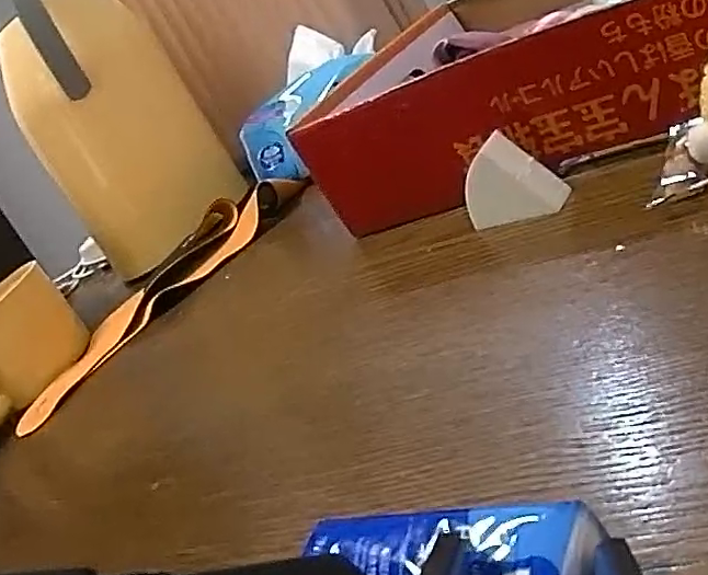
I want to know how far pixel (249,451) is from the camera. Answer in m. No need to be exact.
Somewhere near 0.32 m.
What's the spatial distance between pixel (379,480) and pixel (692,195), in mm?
They're about 159 mm apart.
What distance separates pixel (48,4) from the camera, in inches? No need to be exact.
24 in, roughly.
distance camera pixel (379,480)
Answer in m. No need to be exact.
The depth is 0.25 m.
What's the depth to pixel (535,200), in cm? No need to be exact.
About 35 cm.
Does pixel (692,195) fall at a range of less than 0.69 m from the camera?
Yes
